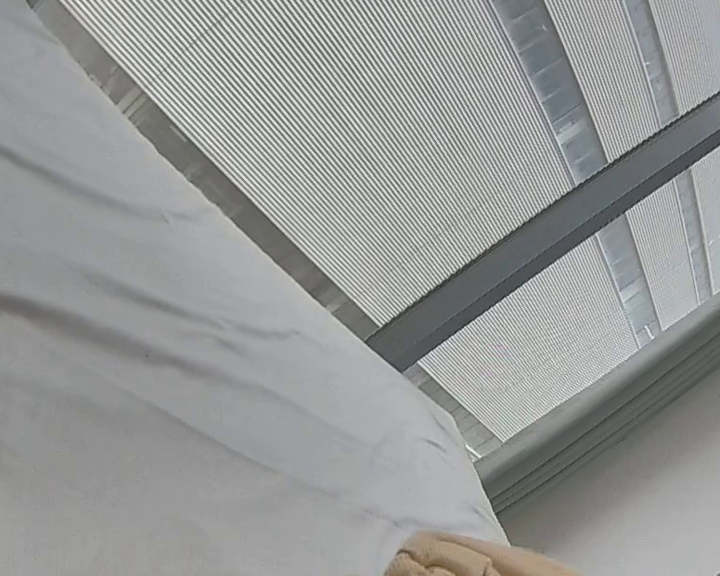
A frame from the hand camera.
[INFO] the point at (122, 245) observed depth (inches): 27.3
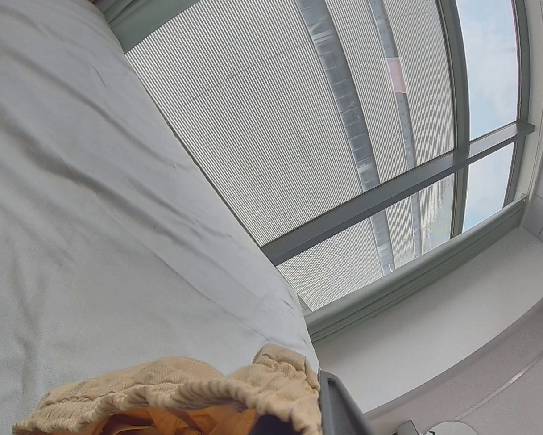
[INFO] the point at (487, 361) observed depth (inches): 56.3
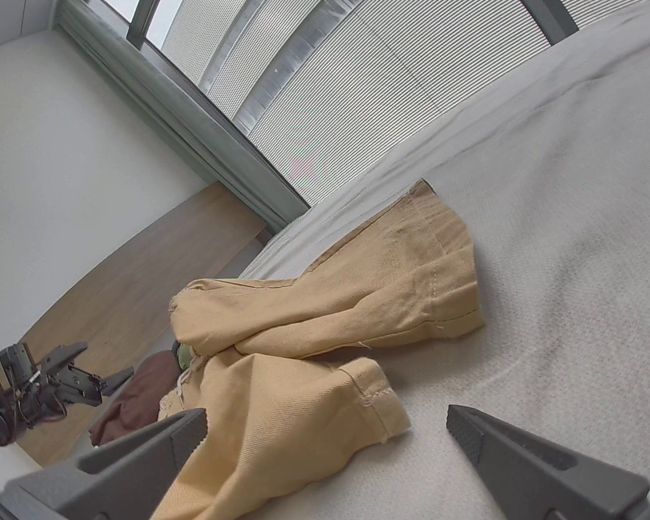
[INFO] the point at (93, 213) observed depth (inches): 36.6
